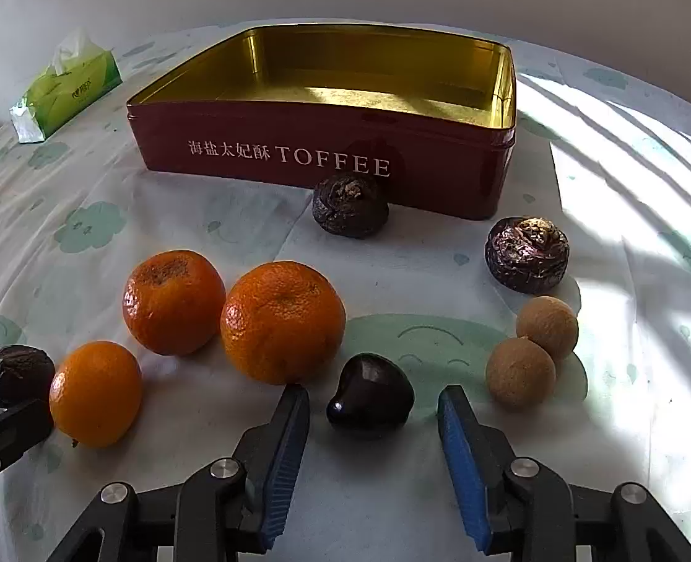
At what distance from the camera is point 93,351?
111 millimetres

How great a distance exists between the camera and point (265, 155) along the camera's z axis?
19.2 centimetres

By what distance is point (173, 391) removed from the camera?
0.427 feet

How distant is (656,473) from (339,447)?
122mm

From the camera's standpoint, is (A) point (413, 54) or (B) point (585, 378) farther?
(A) point (413, 54)

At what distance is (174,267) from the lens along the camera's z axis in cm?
13.0

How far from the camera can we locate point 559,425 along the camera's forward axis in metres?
0.113

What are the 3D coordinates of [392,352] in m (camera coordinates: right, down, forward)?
(0.017, 0.026, 0.137)

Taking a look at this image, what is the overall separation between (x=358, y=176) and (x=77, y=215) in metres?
0.191

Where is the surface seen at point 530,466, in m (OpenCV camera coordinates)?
(0.041, 0.041, 0.071)

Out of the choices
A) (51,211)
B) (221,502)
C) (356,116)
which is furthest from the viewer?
(51,211)

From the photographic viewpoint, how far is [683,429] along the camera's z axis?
0.333 feet

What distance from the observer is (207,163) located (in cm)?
21.0

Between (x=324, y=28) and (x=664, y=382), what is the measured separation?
34.8 centimetres

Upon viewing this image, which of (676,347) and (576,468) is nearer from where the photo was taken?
(576,468)

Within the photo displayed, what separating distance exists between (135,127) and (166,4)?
2.404 ft

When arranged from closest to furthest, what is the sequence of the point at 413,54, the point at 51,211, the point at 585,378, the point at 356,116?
the point at 585,378 → the point at 356,116 → the point at 51,211 → the point at 413,54

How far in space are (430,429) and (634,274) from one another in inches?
5.34

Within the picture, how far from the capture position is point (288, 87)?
29.8 cm

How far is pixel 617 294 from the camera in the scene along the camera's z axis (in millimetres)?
147

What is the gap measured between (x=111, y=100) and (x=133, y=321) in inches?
14.81

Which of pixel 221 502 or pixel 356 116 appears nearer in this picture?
pixel 221 502

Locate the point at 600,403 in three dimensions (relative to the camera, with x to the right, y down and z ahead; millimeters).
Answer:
(97, 46, 116)
